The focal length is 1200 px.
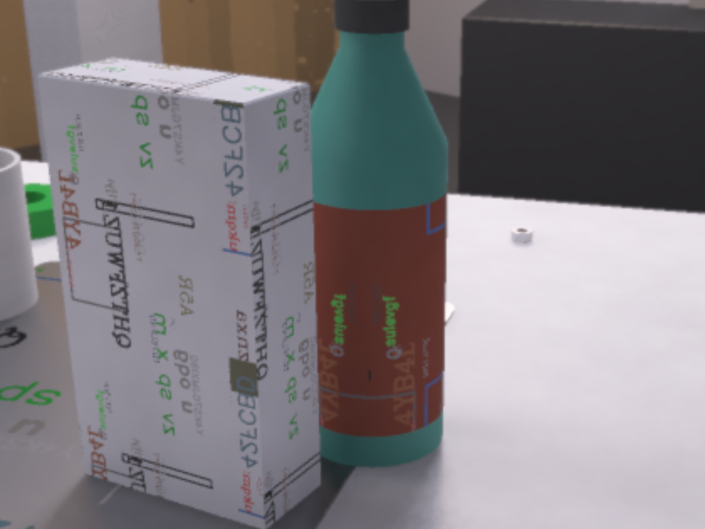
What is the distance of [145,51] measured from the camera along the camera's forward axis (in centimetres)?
268.0

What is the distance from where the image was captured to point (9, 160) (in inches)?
27.69

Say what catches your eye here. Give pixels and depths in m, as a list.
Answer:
- box (188, 281): 0.454 m
- bottle (378, 242): 0.485 m

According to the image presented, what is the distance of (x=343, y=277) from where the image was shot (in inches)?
19.40

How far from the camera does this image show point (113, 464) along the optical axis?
50.8 centimetres

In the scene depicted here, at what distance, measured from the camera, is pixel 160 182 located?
44.6 centimetres

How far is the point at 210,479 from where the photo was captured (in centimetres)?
48.0

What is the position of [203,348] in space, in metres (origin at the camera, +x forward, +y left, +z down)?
(0.460, 0.056, 0.032)

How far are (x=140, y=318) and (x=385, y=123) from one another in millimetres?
122

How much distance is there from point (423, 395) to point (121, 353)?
0.128m

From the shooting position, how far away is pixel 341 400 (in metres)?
0.513

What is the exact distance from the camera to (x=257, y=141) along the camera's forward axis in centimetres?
42.6

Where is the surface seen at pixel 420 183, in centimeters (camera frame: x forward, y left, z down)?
(48.3, -2.7, -3.2)
